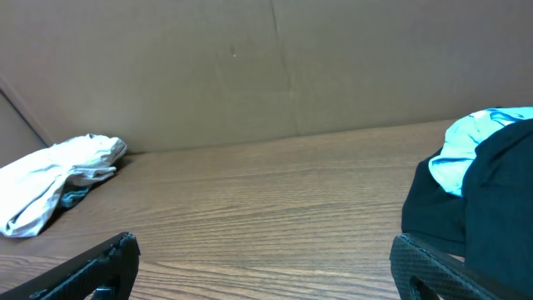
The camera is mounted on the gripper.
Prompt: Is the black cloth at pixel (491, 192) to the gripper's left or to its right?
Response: Right.

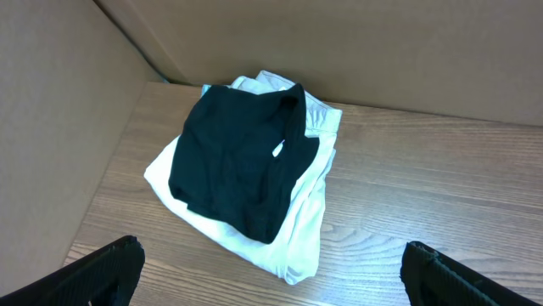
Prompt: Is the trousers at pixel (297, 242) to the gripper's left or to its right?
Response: Right.

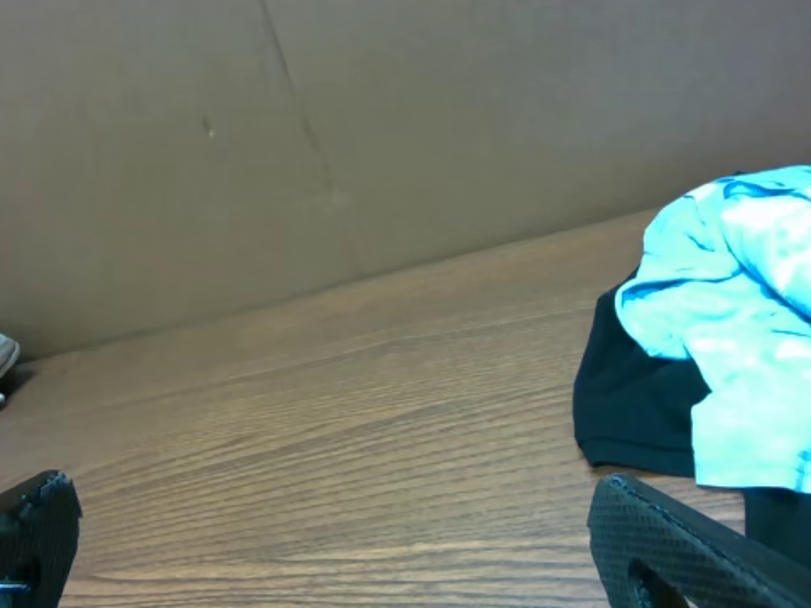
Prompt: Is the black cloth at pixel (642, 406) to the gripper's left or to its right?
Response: Right.

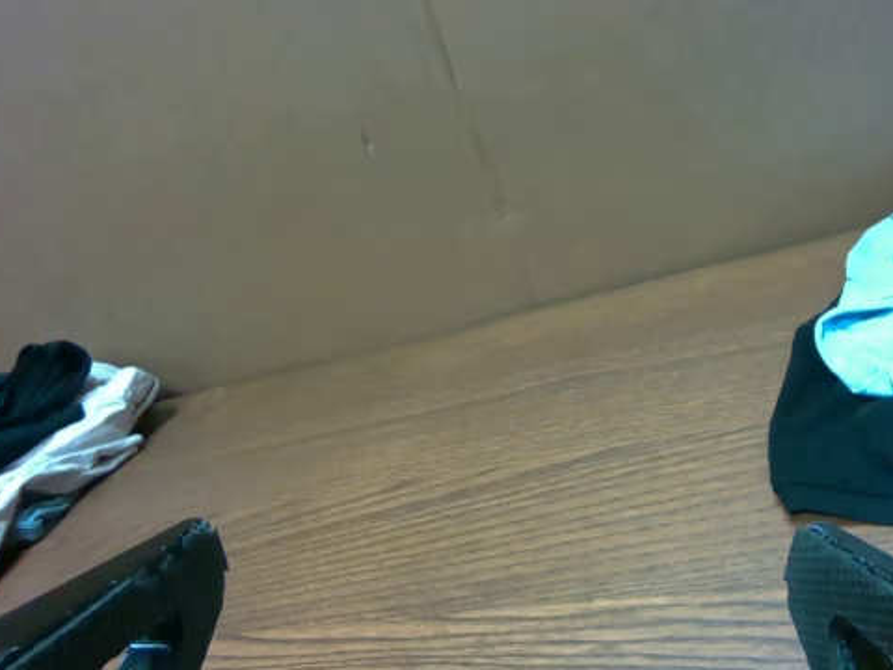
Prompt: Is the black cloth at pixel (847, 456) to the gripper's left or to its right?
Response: Right.

